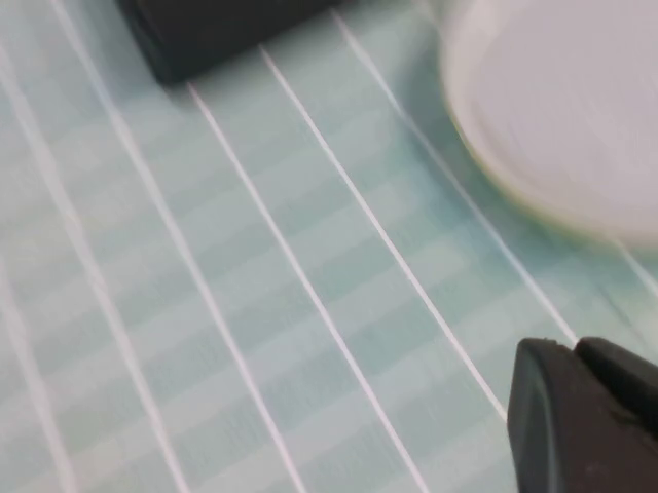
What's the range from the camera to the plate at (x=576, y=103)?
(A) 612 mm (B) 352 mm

(B)

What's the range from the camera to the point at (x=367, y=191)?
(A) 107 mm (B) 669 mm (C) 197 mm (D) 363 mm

(D)

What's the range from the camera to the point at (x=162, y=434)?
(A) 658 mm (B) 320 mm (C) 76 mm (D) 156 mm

(B)

